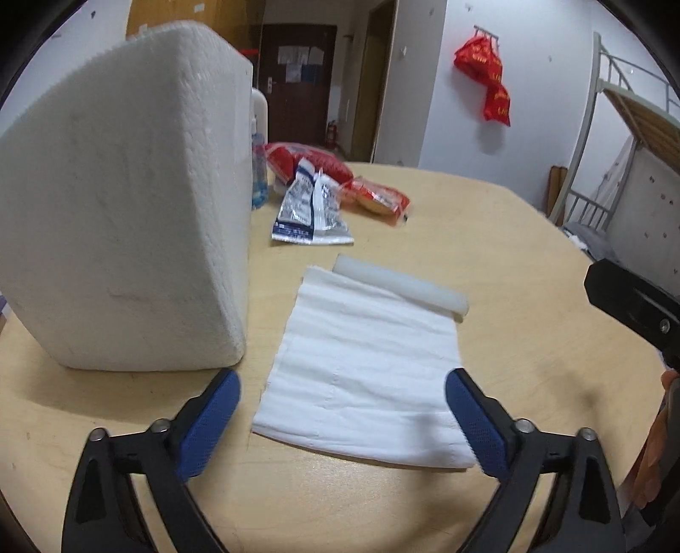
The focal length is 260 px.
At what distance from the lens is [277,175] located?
274 millimetres

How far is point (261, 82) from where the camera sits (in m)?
2.65

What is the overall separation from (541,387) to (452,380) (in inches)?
4.40

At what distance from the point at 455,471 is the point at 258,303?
164mm

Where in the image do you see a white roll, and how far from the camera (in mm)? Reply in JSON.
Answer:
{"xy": [404, 285], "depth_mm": 193}

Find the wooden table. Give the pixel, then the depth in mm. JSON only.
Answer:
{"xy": [510, 255], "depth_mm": 272}

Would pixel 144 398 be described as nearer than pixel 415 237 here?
Yes

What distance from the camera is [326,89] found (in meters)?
2.93

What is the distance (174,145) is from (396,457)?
0.15 m

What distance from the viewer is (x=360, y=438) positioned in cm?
11.3

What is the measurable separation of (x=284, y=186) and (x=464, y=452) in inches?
11.73

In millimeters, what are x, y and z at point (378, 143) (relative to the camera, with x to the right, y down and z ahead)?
(325, -1337, 2010)

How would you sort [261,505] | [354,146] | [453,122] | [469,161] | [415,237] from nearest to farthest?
[261,505], [415,237], [453,122], [469,161], [354,146]

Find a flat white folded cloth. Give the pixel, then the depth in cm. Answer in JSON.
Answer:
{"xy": [365, 365], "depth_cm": 14.8}

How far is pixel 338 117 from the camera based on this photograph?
3167 mm

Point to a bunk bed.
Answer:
[628, 127]

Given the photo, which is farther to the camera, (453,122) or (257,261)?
(453,122)

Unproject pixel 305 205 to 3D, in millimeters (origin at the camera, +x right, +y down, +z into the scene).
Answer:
(-36, -92, 252)

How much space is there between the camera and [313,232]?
23.8 cm

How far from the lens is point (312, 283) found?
19.5 centimetres

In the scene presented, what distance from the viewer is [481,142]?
1360 millimetres

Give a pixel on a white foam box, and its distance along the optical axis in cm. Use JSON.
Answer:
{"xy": [127, 204], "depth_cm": 6.0}
